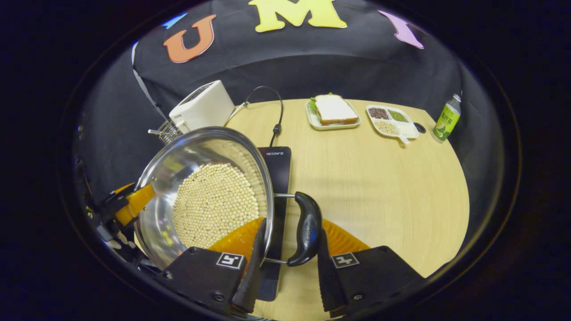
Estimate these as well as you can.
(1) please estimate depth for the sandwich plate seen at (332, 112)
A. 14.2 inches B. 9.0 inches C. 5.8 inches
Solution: A.
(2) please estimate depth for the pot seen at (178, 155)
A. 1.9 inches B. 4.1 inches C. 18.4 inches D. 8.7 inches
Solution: D.
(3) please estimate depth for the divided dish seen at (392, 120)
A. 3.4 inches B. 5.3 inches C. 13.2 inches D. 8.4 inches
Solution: C.
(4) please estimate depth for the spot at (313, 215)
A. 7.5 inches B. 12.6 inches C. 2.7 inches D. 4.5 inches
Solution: D.
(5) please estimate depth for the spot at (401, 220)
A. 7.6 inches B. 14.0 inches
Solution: A.
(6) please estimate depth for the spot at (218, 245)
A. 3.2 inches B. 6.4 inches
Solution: A.
